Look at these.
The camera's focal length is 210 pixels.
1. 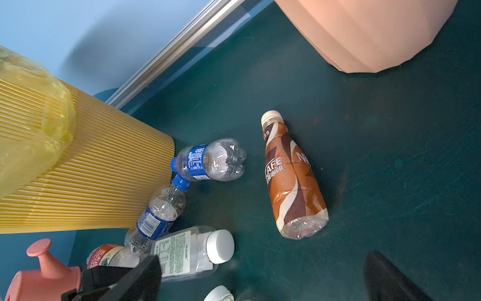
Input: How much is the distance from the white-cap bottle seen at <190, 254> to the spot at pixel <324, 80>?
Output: About 306 mm.
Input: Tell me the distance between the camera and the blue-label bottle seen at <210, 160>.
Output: Looks like 323 mm.
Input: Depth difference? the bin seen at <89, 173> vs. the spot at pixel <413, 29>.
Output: The bin seen at <89, 173> sits 164 mm further back.
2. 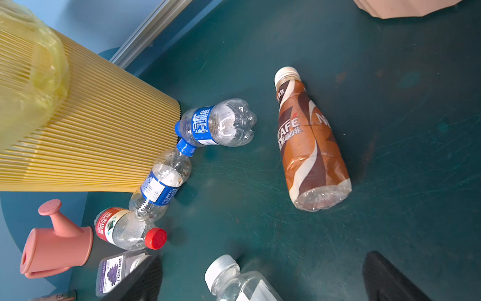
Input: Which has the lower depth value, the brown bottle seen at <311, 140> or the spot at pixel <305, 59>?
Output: That would be the brown bottle seen at <311, 140>.
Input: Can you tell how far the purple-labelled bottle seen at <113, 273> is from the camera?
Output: Somewhere near 409 mm.
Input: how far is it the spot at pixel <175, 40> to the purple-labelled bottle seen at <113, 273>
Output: Around 512 mm.
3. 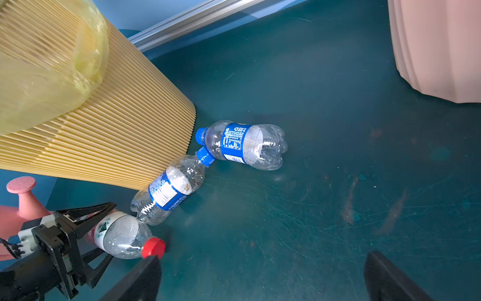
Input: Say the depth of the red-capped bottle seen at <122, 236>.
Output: The red-capped bottle seen at <122, 236> sits about 366 mm away.
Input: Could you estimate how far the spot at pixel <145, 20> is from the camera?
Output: The camera is 517 mm from the spot at pixel <145, 20>.
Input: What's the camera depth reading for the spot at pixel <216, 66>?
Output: Close to 482 mm.
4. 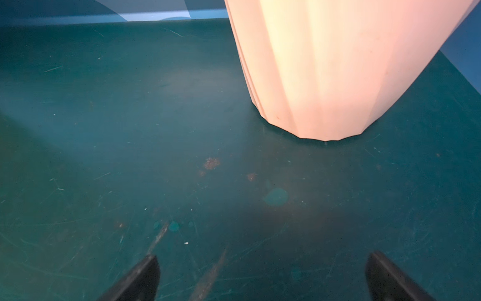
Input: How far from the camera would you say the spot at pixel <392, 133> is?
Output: Around 199 mm.
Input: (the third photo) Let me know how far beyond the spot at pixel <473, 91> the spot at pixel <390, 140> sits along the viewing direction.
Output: Something like 55 mm.
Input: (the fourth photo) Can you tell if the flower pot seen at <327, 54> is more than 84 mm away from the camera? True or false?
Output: true
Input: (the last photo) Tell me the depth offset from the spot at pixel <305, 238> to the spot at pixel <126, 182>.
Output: The gap is 45 mm.
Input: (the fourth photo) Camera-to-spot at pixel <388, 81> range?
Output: It's roughly 136 mm from the lens.
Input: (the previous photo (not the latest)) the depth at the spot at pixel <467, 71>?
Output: I'd estimate 178 mm.
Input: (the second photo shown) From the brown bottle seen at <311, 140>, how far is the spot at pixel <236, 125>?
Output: About 117 mm.
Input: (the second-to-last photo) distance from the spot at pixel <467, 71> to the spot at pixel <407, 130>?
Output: Roughly 83 mm in a straight line.
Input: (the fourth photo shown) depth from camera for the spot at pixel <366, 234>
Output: Roughly 151 mm.
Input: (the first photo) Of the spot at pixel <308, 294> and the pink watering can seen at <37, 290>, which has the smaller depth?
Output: Looks like the spot at pixel <308, 294>.
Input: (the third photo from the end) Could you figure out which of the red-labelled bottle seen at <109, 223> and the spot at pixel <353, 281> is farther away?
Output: I'd go with the red-labelled bottle seen at <109, 223>.
